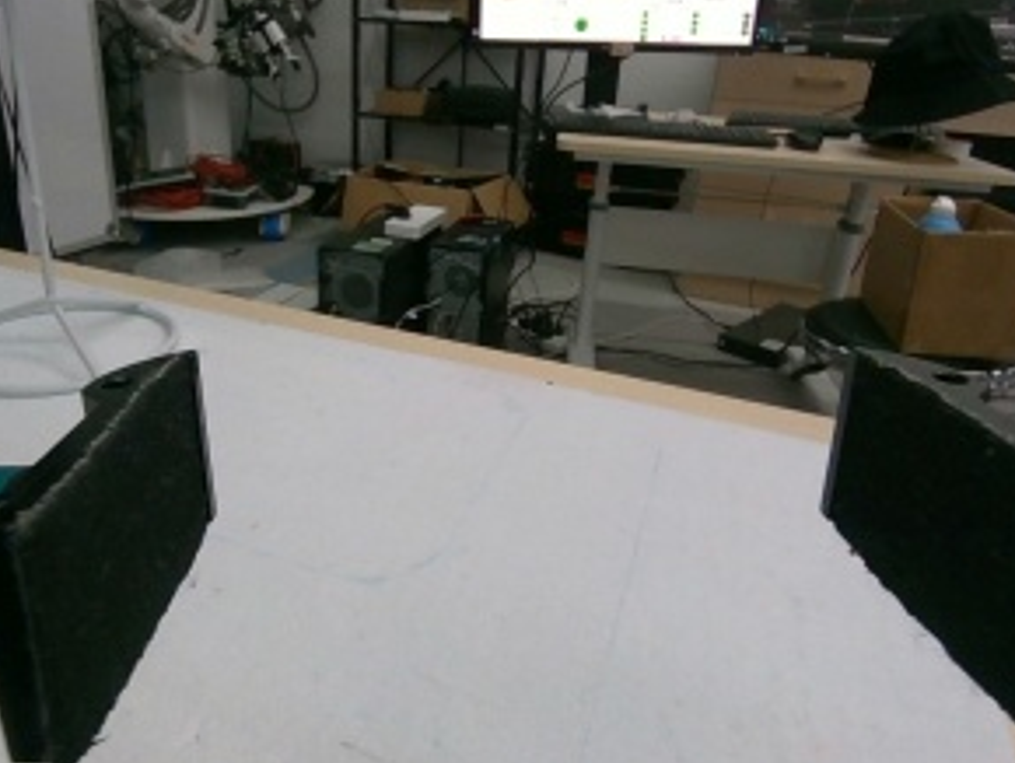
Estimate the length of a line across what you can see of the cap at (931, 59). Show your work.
Physical span ≈ 16.8 cm
Opposite edges: (921, 21), (946, 116)
Apparent span = sqrt((946 - 921)^2 + (116 - 21)^2) = 98 px
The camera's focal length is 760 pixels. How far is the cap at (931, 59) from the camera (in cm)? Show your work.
Distance from the camera = focal length * physical span / apparent span = 760 * 16.8 / 98 = 130.3 cm
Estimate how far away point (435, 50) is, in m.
3.320
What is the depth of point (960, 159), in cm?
140.8
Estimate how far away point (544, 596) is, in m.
0.281
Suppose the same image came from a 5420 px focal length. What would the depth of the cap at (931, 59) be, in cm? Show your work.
Distance from the camera = focal length * physical span / apparent span = 5420 * 16.8 / 98 = 929.1 cm
